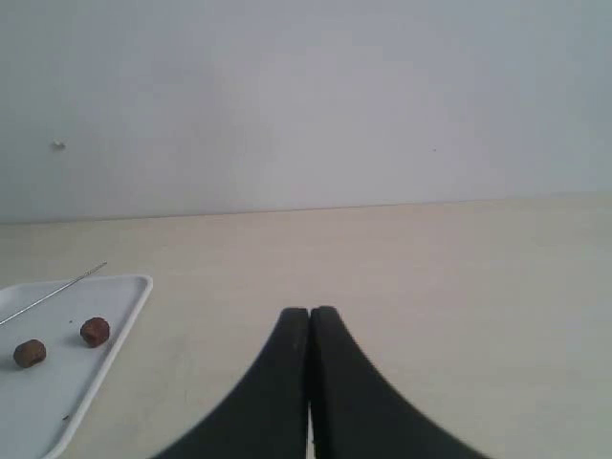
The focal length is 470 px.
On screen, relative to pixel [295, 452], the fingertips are higher.
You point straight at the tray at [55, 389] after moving 20.9 centimeters to the left and 20.9 centimeters down.
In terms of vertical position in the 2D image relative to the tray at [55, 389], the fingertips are further up.
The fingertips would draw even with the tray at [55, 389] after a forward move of 22.6 centimeters.
